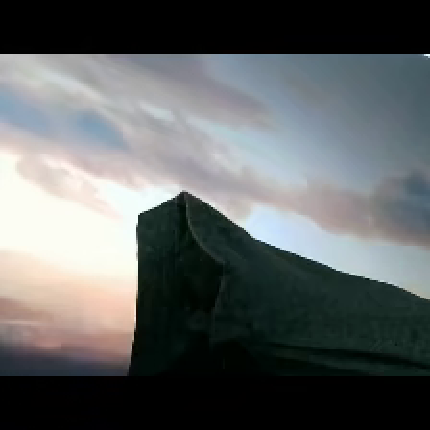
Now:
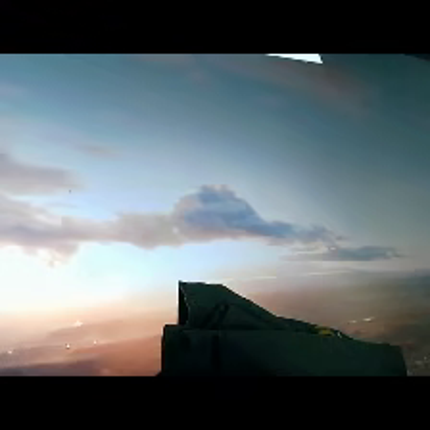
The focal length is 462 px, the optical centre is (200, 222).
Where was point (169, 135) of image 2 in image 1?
[400, 118]
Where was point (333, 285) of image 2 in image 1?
out of view
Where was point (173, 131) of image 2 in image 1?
[406, 114]
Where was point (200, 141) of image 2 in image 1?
out of view
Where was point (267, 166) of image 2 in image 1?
out of view
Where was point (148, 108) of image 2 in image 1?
[384, 73]
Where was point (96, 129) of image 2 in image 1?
[313, 84]
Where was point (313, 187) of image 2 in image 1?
out of view
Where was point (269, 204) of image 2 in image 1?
out of view
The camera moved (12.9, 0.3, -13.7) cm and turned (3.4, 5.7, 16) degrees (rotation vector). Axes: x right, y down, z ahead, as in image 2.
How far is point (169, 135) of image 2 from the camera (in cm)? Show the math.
In image 1: (400, 118)
Lens distortion: small
With the camera's turn undone = (400, 118) rotated by (-3.4, -5.7, -16) degrees = (315, 107)
Parallax in x = 315 − 169 = 146 px
Pixels from centre = 315 − 200 = 115 px
Depth = (focal length × move right − pixels from centre × move ahead) ÷ parallax = (462 × 12.9 − 115 × (-13.7)) ÷ 146 = (5959.8 − (-1575.5)) ÷ 146 = 7535.3 ÷ 146 = 51.6 cm
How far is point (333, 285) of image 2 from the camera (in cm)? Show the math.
In image 1: out of view, so can't triangulate
Depth by eye ≈ 56.0 cm
